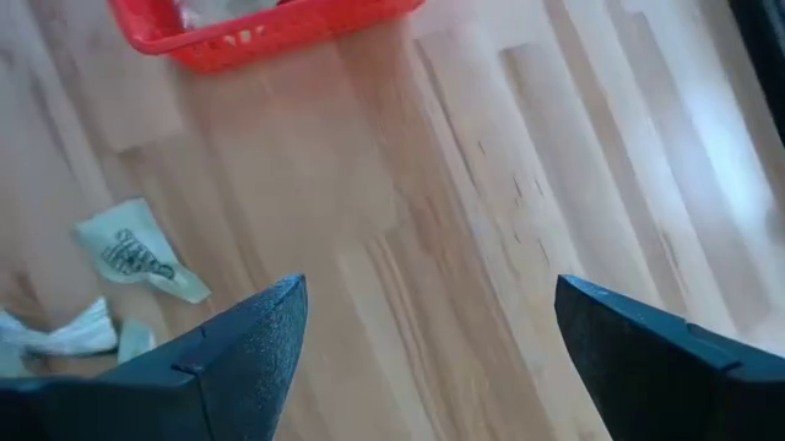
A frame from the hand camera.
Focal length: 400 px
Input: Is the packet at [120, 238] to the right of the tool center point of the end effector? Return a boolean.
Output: False
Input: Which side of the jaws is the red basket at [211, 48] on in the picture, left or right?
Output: left
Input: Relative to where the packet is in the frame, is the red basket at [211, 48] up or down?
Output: up
